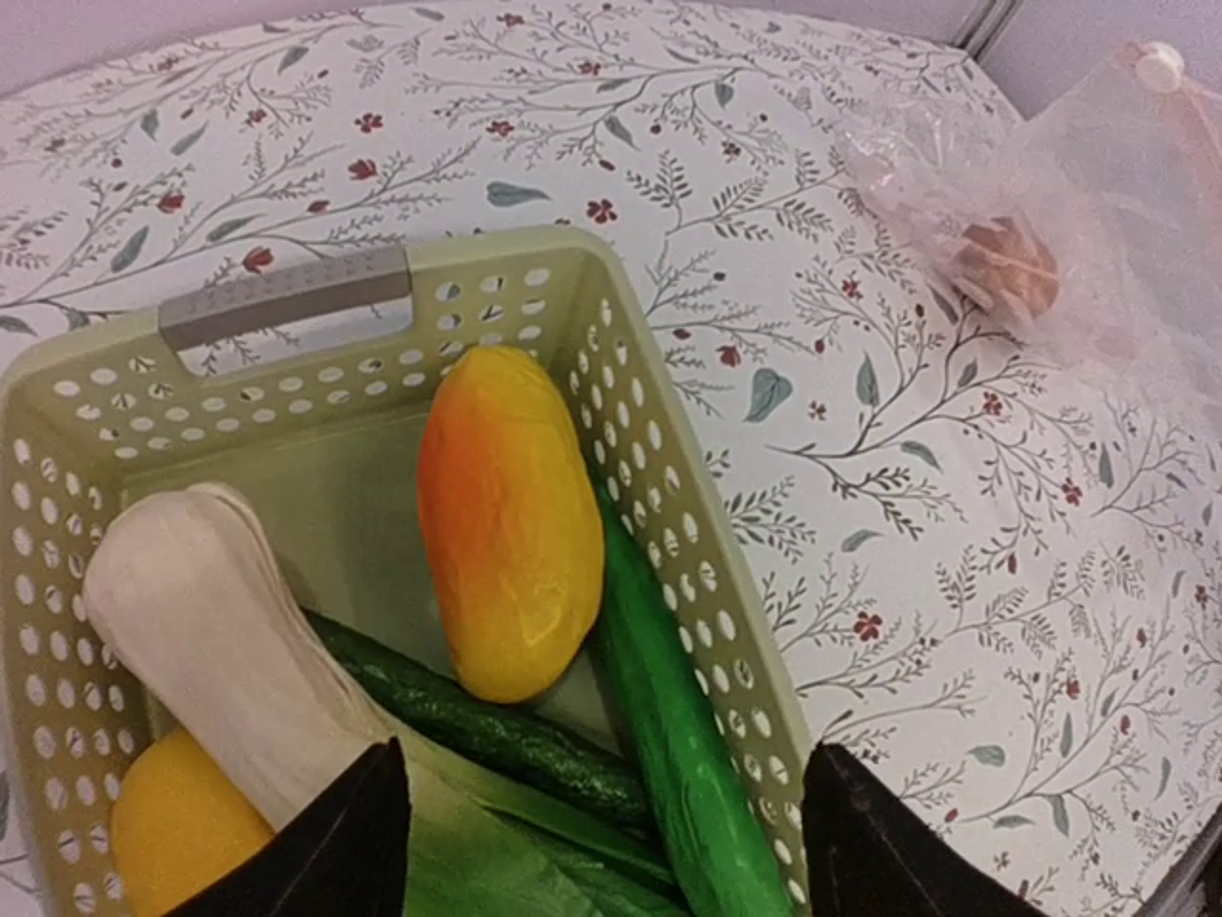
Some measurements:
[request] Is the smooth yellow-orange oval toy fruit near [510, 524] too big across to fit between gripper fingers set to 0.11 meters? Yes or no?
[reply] no
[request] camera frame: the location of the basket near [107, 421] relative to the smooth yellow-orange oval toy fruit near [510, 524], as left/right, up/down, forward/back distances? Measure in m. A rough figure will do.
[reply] left: 0.15 meters, up: 0.03 meters and back: 0.00 meters
